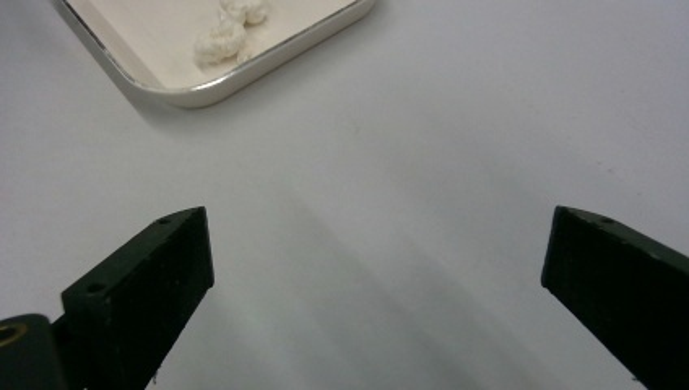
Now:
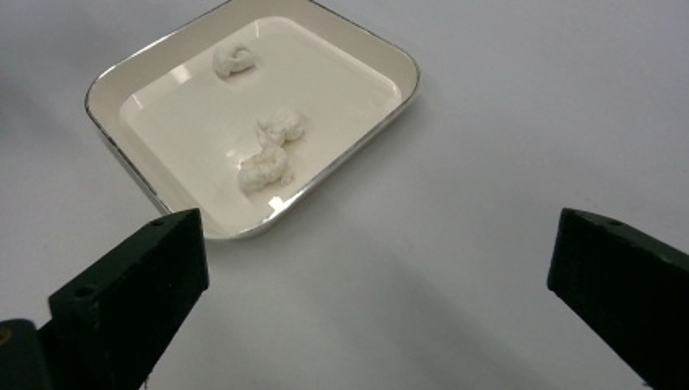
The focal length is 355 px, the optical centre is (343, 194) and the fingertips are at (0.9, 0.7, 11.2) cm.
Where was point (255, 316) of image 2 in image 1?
[197, 175]
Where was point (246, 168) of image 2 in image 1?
[201, 38]
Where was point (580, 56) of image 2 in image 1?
out of view
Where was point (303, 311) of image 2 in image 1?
[244, 174]
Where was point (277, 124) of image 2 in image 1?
[238, 1]
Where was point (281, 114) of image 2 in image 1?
out of view
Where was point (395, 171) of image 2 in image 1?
[352, 63]
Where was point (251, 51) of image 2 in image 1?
out of view
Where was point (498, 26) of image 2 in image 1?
out of view
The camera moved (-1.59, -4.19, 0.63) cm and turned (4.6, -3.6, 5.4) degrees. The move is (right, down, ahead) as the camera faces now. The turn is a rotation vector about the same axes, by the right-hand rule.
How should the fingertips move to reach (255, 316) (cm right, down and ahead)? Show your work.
Same point in image 1: (197, 175)
Lens distortion: small
With the camera's turn undone = (197, 175) rotated by (-4.6, 3.6, -5.4) degrees = (223, 216)
Shift in y = 216 − 316 = -100 px
Pixels from centre = 216 − 194 = 22 px
Depth = (focal length × move down − pixels from centre × move ahead) ÷ shift = (355 × (-4.19) − 22 × 0.63) ÷ (-100) = (-1487.45 − 13.86) ÷ (-100) = -1501.31 ÷ (-100) = 15.0 cm
Right of the camera = (x − centre x) × depth ÷ focal length = (255 − 343) × 15.0 ÷ 355 = -3.7 cm
Down from the camera = (y − centre y) × depth ÷ focal length = (316 − 194) × 15.0 ÷ 355 = 5.2 cm
From the fingertips = (right, down, depth) − fingertips = (-3.7, 5.2, 15.0) − (0.9, 0.7, 11.2) = (-4.6, 4.5, 3.8) cm
Would the fingertips close on that exact spot? no
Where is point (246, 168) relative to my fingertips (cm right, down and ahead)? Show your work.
Same point in image 1: (201, 38)
Lens distortion: small
With the camera's turn undone = (201, 38) rotated by (-4.6, 3.6, -5.4) degrees = (218, 86)
Shift in y = 86 − 168 = -82 px
Pixels from centre = 86 − 194 = -108 px
Depth = (focal length × move down − pixels from centre × move ahead) ÷ shift = (355 × (-4.19) − (-108) × 0.63) ÷ (-82) = (-1487.45 − (-68.04)) ÷ (-82) = -1419.41 ÷ (-82) = 17.3 cm
Right of the camera = (x − centre x) × depth ÷ focal length = (246 − 343) × 17.3 ÷ 355 = -4.7 cm
Down from the camera = (y − centre y) × depth ÷ focal length = (168 − 194) × 17.3 ÷ 355 = -1.3 cm
From the fingertips = (right, down, depth) − fingertips = (-4.7, -1.3, 17.3) − (0.9, 0.7, 11.2) = (-5.6, -2.0, 6.1) cm
Would the fingertips close on that exact spot? no
